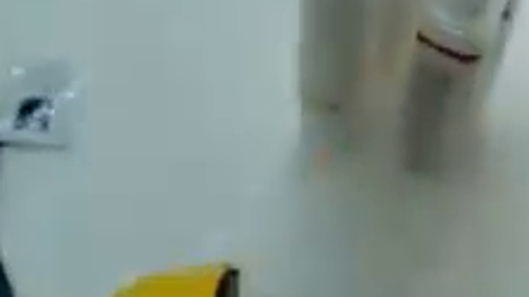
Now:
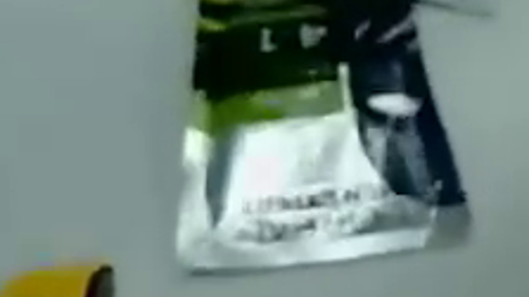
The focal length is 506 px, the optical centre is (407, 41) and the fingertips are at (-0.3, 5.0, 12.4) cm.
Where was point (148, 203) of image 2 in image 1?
out of view
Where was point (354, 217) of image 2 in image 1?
out of view
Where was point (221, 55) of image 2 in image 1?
out of view
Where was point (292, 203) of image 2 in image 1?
out of view
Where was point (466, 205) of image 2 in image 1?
out of view
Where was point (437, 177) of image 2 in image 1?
out of view
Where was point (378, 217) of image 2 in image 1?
out of view
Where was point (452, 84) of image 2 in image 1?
[26, 227]
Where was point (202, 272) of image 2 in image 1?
out of view
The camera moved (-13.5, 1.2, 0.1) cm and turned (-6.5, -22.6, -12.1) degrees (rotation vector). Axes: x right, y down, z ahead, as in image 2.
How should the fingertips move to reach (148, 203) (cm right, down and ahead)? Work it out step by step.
Same point in image 1: out of view, so can't triangulate
Depth by eye: about 19.1 cm
Right of the camera: about -11.3 cm
Down from the camera: about 7.0 cm
Offset = (right, down, depth) - fingertips = (-11.3, 7.0, 19.1) - (-0.3, 5.0, 12.4) = (-11.0, 2.0, 6.7) cm
Is that point where the fingertips would close? no
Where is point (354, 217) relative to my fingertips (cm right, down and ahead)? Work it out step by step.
Same point in image 1: out of view, so can't triangulate
Depth by eye: about 19.3 cm
Right of the camera: about -2.1 cm
Down from the camera: about 7.0 cm
Offset = (right, down, depth) - fingertips = (-2.1, 7.0, 19.3) - (-0.3, 5.0, 12.4) = (-1.8, 2.0, 6.9) cm
Is that point where the fingertips would close? no
